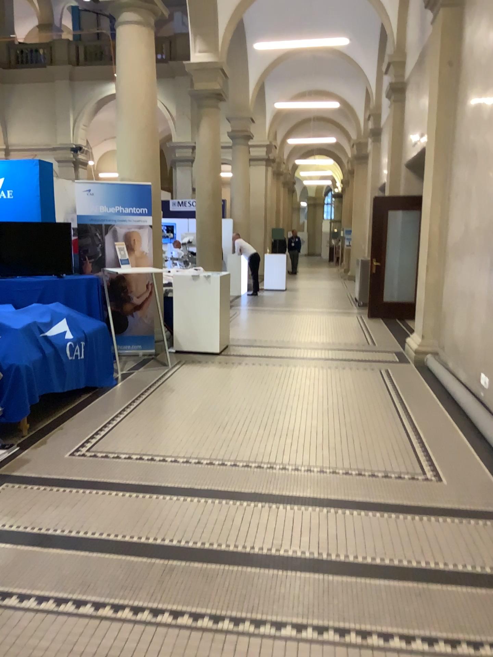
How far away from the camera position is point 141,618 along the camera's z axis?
6.90 ft

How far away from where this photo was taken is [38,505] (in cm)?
295

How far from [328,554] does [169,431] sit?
1874 mm

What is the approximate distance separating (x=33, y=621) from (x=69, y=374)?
2.58 meters

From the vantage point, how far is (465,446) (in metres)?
3.94

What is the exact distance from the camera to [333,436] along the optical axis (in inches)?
161

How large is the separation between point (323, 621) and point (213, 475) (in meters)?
1.40

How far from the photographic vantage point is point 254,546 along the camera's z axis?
2623mm

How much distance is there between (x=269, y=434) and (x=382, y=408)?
1.18m

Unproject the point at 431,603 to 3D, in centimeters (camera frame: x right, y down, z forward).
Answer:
(76, 115, 222)

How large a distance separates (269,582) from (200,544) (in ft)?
1.44

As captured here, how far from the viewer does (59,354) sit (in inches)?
171

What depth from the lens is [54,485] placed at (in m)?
3.19

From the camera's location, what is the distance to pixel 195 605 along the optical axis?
2.18m

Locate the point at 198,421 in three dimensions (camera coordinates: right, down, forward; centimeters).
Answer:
(-38, 80, 438)

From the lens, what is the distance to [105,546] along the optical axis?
2.59m

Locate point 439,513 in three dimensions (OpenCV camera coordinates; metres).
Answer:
(1.05, 1.05, 2.96)
